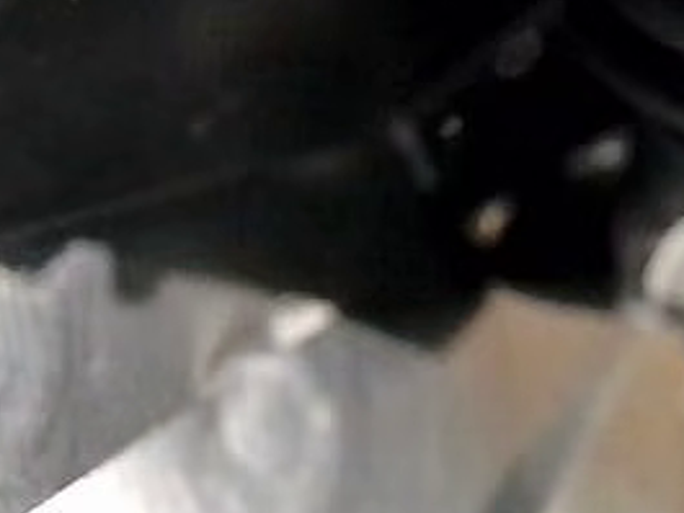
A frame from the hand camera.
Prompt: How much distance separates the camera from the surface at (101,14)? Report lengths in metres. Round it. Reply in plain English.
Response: Somewhere near 0.06 meters.

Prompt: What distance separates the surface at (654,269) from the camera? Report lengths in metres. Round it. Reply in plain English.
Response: Close to 0.13 meters.

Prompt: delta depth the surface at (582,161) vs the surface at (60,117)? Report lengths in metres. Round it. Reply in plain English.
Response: The surface at (582,161) is 0.08 meters farther back.

